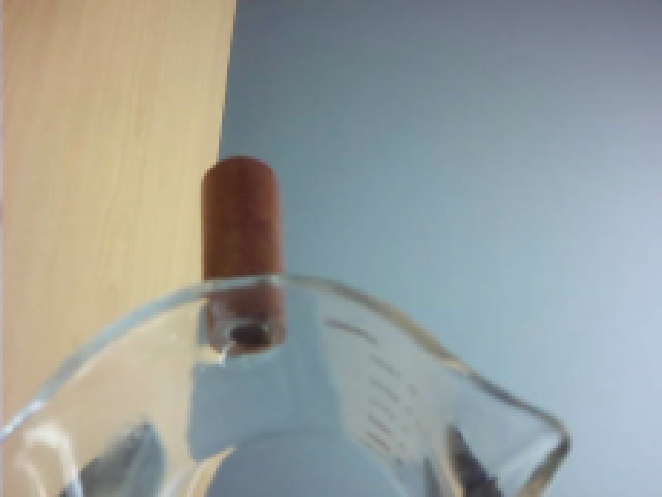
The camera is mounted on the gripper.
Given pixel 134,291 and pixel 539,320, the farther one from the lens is pixel 539,320.
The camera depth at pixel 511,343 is 744 mm.
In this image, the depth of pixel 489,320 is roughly 748 mm.
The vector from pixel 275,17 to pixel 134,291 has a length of 523 mm.
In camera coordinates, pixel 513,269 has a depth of 752 mm.
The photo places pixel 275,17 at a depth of 777 mm.
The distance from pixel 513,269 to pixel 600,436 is 286 mm.
